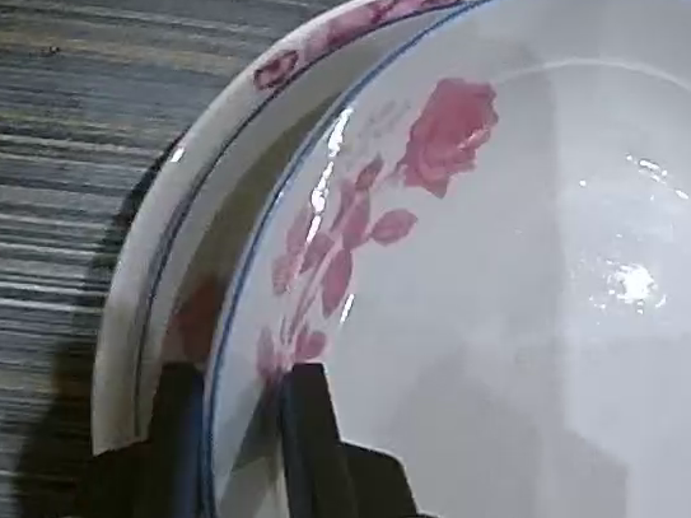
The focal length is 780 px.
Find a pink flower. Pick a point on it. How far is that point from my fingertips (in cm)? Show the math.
Where the fingertips would meet: at (238, 378), depth ≈ 13.1 cm
Pink flower: at (447, 138), depth ≈ 14.1 cm
Forward = object depth − fingertip depth = 14.1 − 13.1 = 1.0 cm
Right of the fingertips ≈ 3.9 cm
Down from the fingertips ≈ -4.2 cm
Straight-line distance = √(forward² + right² + down²) = √(1.0² + 3.9² + (-4.2)²) = 5.8 cm
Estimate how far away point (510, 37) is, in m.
0.138
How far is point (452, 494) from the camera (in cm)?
13.9
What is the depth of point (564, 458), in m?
0.148
